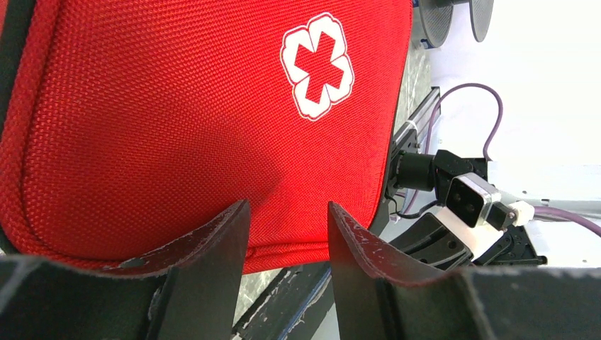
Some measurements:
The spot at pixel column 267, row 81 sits 15 centimeters from the camera.
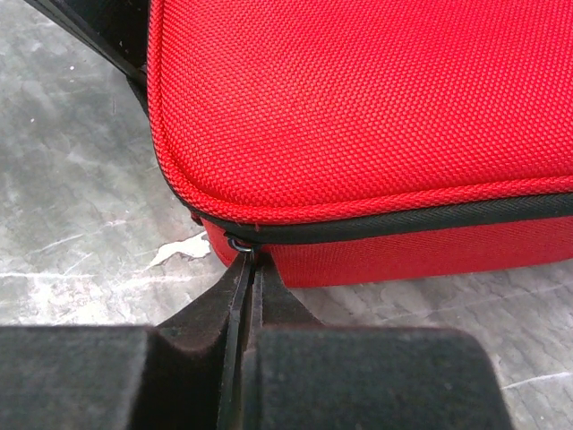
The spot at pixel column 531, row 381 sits 19 centimeters from the camera.
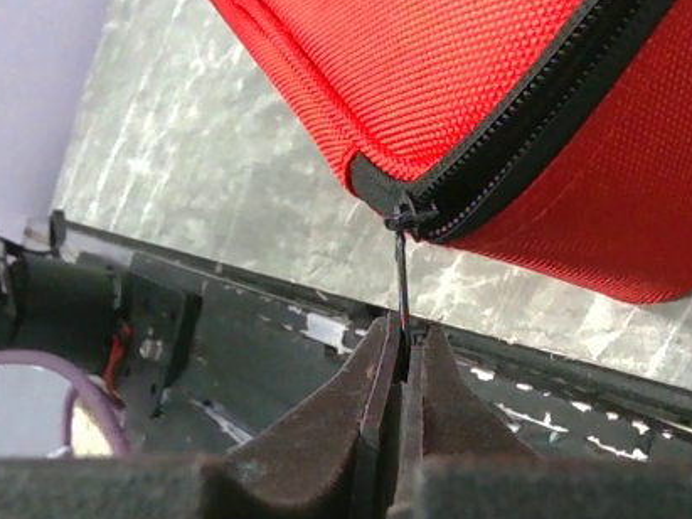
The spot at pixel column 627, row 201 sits 14 centimeters from the camera.
